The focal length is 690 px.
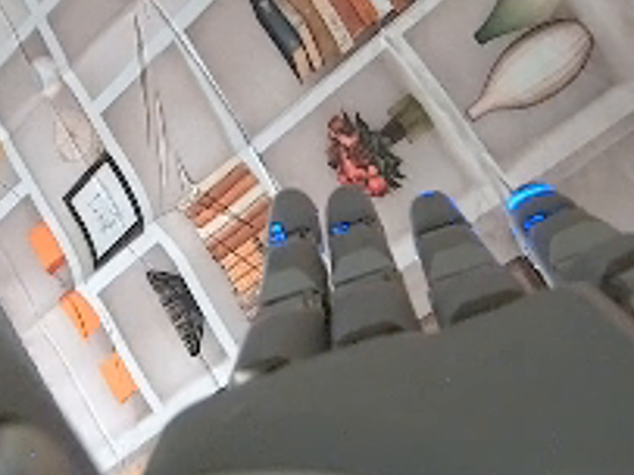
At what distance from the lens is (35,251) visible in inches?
36.04

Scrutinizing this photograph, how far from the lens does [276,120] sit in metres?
0.778

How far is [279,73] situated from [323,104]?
61 mm

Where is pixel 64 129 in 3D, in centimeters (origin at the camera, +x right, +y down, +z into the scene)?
(-33.9, -13.2, 87.1)

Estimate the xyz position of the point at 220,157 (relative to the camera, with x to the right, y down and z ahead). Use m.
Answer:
(-0.118, -0.088, 0.812)

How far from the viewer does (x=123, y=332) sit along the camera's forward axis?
89.7cm

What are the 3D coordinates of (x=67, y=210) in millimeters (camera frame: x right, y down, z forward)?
(-338, -33, 888)

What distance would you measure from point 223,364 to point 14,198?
0.362m

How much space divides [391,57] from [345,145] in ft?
0.326

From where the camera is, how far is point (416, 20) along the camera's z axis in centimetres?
71.3

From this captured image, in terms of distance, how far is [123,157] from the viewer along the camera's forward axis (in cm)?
84.9

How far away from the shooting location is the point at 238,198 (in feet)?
2.675

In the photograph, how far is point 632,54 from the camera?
694 millimetres

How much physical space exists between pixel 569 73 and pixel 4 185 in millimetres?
712

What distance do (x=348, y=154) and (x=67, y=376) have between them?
48.6 cm

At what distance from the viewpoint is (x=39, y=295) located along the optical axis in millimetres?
925

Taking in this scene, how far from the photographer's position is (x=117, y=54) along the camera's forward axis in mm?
828
